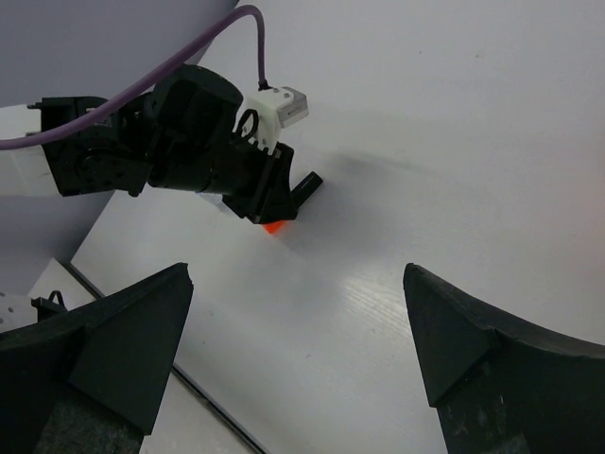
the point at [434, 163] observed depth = 0.452 meters
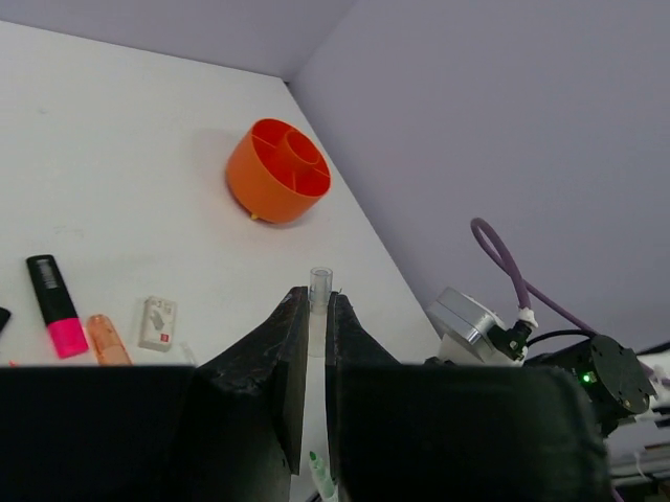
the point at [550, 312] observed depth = 0.733 meters
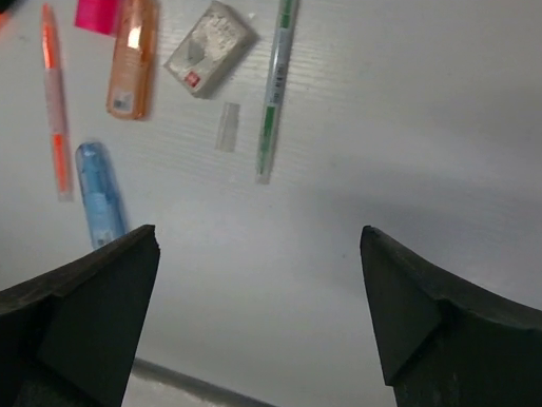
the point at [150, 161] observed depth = 0.300 meters
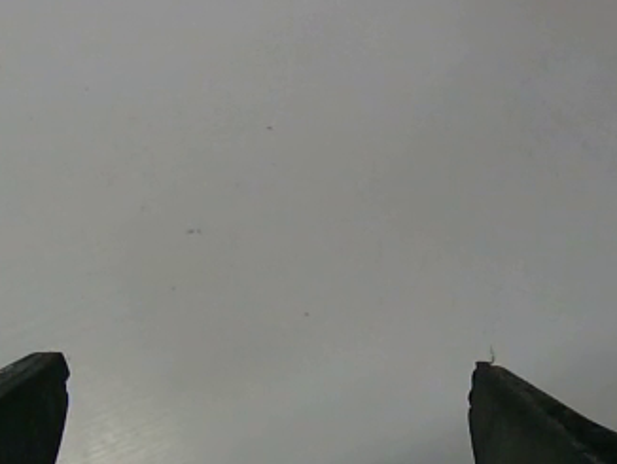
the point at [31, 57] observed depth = 0.426 meters
